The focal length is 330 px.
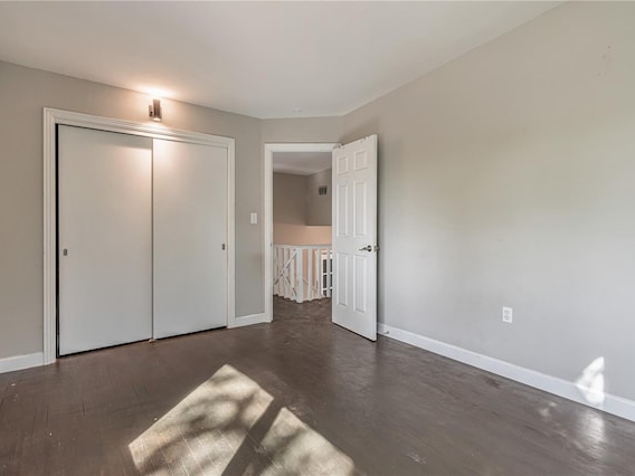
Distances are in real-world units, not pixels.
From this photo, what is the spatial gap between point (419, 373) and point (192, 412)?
1.62m

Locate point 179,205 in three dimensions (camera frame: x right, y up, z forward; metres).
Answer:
(-1.44, 0.34, 3.46)

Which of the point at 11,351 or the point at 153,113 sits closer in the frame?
the point at 11,351

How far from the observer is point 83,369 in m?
2.65

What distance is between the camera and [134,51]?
2505 millimetres

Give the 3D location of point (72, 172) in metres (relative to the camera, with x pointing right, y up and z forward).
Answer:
(-2.14, 0.57, 2.90)

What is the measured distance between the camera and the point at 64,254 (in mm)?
2884

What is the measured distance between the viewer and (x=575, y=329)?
2089mm

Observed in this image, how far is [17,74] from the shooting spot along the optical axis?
8.74ft

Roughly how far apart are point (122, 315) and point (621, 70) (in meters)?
4.18

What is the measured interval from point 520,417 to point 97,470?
2217mm

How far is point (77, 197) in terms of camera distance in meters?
2.93

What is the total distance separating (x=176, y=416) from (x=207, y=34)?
248 cm

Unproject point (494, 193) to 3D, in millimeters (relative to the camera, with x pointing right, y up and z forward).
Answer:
(1352, 336, 2511)

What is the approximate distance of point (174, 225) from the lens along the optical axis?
3441 mm

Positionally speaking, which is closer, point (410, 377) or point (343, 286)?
point (410, 377)

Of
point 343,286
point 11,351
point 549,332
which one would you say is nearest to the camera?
point 549,332

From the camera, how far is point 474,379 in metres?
2.42

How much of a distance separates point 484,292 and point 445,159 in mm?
1161

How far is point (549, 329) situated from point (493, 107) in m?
1.64

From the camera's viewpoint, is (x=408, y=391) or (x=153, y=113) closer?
(x=408, y=391)

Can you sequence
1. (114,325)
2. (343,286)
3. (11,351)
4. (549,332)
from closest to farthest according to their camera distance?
1. (549,332)
2. (11,351)
3. (114,325)
4. (343,286)

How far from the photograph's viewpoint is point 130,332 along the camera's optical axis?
3207mm
